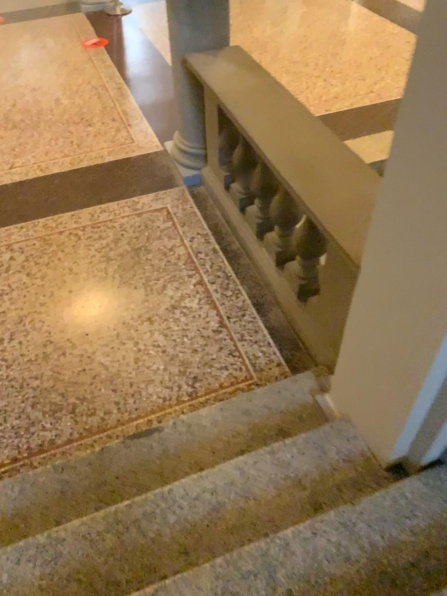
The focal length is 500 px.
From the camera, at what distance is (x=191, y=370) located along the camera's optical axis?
8.23 feet

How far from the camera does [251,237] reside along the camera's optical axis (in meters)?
3.02

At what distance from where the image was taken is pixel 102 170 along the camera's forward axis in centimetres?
381

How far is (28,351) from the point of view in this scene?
8.61 feet

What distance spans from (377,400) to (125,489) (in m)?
1.00

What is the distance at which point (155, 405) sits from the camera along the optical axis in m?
2.37

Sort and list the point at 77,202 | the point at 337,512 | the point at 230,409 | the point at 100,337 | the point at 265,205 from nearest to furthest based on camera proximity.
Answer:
the point at 337,512
the point at 230,409
the point at 100,337
the point at 265,205
the point at 77,202

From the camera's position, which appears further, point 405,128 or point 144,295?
point 144,295

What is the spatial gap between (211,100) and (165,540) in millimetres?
2470

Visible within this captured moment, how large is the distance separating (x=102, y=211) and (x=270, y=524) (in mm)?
2443

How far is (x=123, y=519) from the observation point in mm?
1684

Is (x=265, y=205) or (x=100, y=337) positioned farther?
(x=265, y=205)

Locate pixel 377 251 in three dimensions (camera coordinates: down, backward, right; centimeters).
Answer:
(-12, -144, 45)

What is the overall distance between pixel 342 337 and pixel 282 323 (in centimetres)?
87

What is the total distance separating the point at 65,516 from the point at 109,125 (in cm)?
342

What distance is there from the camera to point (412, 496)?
5.24ft

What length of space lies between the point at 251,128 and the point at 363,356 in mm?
1264

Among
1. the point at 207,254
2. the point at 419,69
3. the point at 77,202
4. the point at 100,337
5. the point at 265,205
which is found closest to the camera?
the point at 419,69

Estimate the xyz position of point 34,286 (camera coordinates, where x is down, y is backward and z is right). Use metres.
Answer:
(-0.03, -2.96, -1.12)

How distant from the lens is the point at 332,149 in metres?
2.24

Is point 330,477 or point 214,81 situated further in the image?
point 214,81

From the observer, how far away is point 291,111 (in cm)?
249

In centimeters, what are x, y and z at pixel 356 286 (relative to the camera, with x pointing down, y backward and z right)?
(-2, -157, 42)
